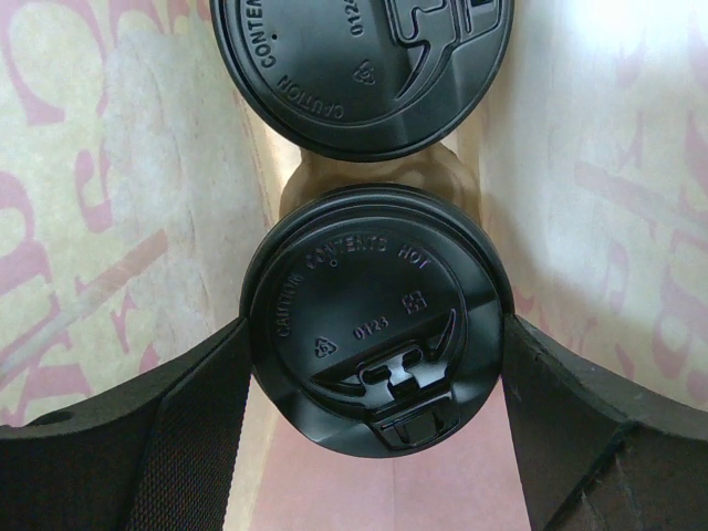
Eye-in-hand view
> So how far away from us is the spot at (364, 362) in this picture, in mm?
Depth: 146 millimetres.
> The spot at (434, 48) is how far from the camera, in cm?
It's roughly 12.2 centimetres from the lens.
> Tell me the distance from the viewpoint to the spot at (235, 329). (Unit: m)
The camera is 0.131 metres from the spot at (235, 329).
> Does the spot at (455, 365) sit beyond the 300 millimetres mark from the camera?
nope
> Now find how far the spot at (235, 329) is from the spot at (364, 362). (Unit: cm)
Looks like 4.0 centimetres.
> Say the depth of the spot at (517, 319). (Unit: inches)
Estimated at 5.4 inches.
